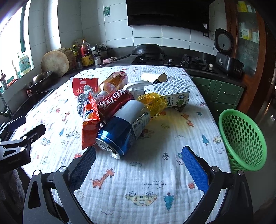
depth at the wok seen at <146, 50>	79.3 cm.
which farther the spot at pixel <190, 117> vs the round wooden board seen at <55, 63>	The round wooden board seen at <55, 63>.
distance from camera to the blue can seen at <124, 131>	16.9 cm.
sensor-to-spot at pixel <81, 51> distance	75.7 cm.
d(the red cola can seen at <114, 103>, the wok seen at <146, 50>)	80.6 cm.
